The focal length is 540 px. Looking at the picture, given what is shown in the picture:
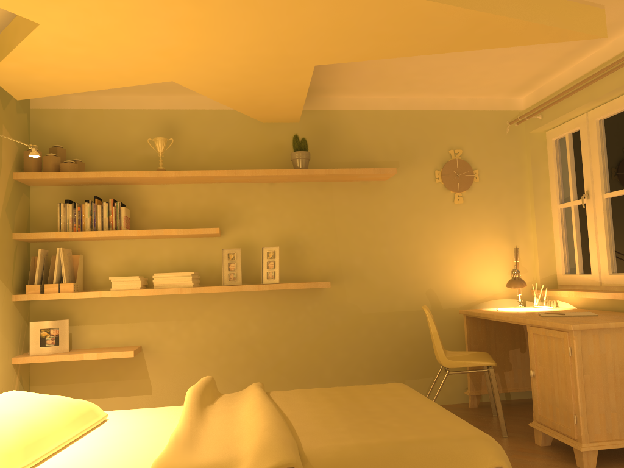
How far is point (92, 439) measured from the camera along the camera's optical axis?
222 centimetres

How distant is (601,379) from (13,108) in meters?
3.89

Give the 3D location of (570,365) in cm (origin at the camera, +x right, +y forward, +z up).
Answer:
(132, 276, -67)

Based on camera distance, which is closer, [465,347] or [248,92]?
[248,92]

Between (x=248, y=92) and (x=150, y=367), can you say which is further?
(x=150, y=367)

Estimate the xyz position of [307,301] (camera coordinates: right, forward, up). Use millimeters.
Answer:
(-34, 4047, -504)

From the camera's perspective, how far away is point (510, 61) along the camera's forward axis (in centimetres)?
364

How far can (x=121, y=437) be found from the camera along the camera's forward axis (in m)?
2.23

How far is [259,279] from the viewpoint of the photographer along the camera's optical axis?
4010mm

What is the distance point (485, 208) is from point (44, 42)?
326 centimetres

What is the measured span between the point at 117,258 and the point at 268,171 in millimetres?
1259

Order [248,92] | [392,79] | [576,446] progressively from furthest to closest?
1. [392,79]
2. [248,92]
3. [576,446]

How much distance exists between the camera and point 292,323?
4017mm

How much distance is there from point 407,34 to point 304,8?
573mm

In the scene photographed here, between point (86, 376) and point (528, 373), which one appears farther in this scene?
point (528, 373)

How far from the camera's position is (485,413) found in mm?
3829

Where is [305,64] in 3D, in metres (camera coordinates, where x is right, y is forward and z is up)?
(-0.03, 2.91, 0.91)

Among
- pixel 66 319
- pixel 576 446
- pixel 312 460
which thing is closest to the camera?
pixel 312 460

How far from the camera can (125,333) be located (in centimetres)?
385

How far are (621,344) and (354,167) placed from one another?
2176 millimetres

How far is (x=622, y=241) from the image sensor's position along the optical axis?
3557mm

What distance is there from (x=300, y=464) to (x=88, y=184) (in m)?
2.87

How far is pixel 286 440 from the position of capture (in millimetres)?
1795
